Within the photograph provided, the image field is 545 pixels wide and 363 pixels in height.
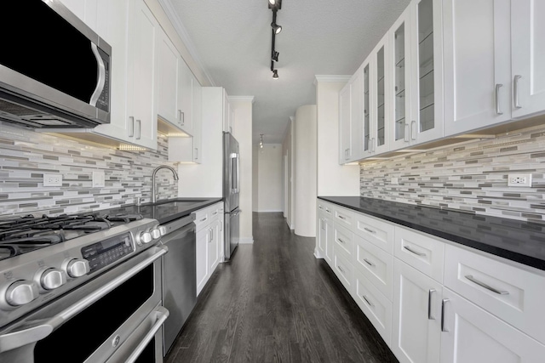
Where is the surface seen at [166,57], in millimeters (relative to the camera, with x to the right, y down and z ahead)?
(-964, -1130, 1969)

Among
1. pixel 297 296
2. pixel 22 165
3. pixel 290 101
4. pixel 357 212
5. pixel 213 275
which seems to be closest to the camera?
pixel 22 165

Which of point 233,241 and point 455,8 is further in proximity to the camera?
point 233,241

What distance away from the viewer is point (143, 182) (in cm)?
212

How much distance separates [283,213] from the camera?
7.96 m

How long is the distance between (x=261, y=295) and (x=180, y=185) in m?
1.77

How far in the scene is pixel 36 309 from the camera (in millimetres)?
556

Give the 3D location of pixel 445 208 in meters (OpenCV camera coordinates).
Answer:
(1.30, 0.21, 1.63)

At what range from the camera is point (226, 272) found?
2.74 m

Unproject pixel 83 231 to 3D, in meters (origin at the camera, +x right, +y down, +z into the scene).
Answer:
(-0.74, 0.20, 0.84)

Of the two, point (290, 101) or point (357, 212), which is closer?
point (357, 212)

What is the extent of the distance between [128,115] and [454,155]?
231 cm

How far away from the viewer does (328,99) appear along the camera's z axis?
3.39 metres

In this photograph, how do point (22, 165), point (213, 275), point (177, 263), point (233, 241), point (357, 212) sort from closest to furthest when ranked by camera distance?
point (22, 165)
point (177, 263)
point (357, 212)
point (213, 275)
point (233, 241)

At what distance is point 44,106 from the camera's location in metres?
0.89

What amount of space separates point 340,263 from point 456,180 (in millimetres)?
1299

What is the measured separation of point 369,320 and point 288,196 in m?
4.79

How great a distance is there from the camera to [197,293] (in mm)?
2025

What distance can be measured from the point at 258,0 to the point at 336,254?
266 centimetres

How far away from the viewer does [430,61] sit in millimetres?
1448

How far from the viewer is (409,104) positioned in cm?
165

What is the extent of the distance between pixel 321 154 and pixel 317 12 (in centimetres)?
175

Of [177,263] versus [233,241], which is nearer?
[177,263]
